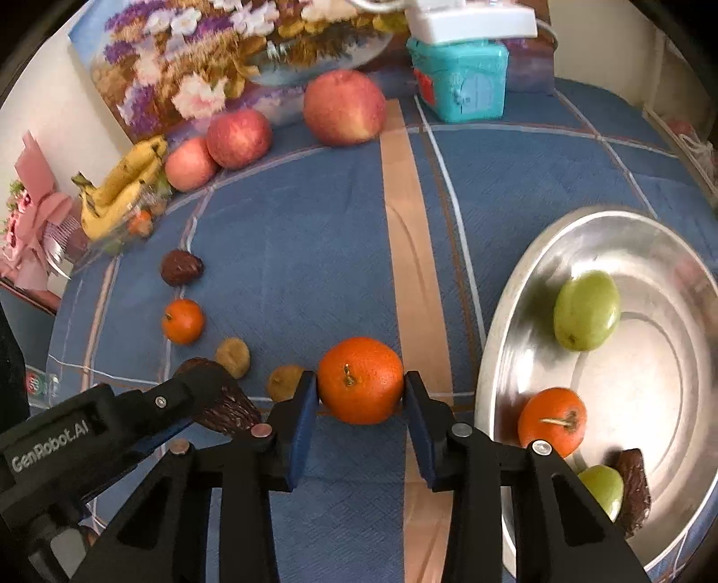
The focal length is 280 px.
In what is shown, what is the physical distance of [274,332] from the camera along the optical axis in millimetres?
168

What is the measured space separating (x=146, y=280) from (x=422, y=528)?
1.093ft

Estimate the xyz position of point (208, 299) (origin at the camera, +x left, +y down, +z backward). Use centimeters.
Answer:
(11.8, -0.6, -19.6)

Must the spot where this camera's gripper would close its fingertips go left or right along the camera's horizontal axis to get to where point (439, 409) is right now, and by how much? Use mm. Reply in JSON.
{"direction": "right", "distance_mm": 28}

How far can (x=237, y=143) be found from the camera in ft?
0.737

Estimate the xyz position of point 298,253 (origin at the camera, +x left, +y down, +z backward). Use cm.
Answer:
(4.1, -3.8, -18.3)

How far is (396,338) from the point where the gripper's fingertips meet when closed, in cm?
3.3

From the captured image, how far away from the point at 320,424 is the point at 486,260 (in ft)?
0.431

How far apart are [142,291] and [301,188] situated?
20.8 centimetres

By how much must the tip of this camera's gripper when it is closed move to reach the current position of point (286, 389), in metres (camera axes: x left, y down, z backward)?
(0.037, 0.005, -0.003)

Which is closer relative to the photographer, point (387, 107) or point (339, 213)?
point (339, 213)

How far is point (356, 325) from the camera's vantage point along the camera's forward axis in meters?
0.154

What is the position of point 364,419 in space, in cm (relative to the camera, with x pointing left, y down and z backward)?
(-0.3, 4.6, -10.8)

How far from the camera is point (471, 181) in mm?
166

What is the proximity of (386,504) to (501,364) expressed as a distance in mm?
91

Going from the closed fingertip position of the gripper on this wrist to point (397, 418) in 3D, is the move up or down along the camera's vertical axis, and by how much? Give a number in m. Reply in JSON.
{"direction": "down", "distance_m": 0.020}

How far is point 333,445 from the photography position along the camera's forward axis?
0.440 feet

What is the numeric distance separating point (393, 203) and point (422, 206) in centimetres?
2.1

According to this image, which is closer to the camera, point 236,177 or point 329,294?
point 329,294

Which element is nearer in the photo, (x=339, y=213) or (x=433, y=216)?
(x=433, y=216)

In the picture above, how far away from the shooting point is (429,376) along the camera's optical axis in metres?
0.135

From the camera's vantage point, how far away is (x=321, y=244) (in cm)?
18.0

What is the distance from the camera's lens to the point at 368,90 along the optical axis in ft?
0.579

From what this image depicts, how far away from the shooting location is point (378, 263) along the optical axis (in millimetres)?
163

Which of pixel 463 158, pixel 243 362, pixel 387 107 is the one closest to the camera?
pixel 243 362

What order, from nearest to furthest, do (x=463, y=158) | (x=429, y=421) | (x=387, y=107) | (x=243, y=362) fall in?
(x=429, y=421) < (x=243, y=362) < (x=463, y=158) < (x=387, y=107)

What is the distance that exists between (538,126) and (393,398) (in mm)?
271
